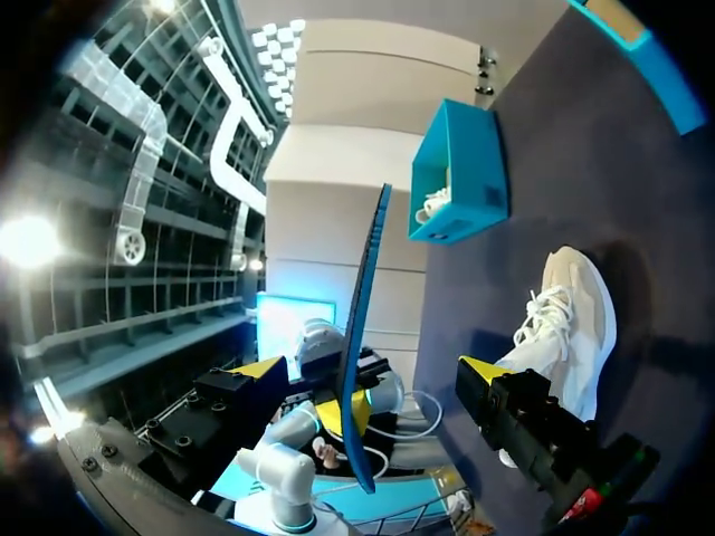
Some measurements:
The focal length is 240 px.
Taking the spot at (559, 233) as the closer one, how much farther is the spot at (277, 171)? About 4.5 ft.
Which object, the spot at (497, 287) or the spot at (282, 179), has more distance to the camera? The spot at (282, 179).
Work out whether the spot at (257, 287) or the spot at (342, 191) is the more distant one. The spot at (257, 287).
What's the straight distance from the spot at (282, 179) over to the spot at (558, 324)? About 6.2 ft.
